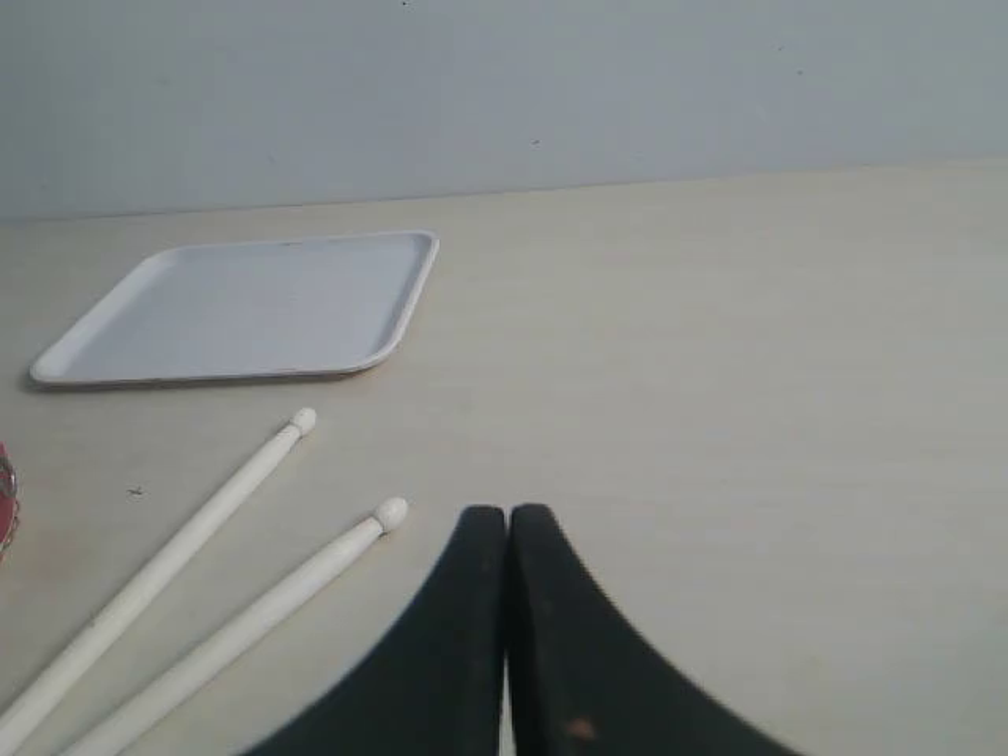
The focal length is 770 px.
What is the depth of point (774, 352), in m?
0.45
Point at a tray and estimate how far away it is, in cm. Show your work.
Location: (306, 306)
Opposite edges: (76, 323), (417, 300)
Apparent size = √((417 − 76)² + (323 − 300)²) = 342 px
Physical size ≈ 26.7 cm
Depth = focal length × physical size ÷ apparent size = 770 × 26.7 ÷ 342 = 60.1 cm
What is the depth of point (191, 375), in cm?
51.0
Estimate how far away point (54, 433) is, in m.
0.49
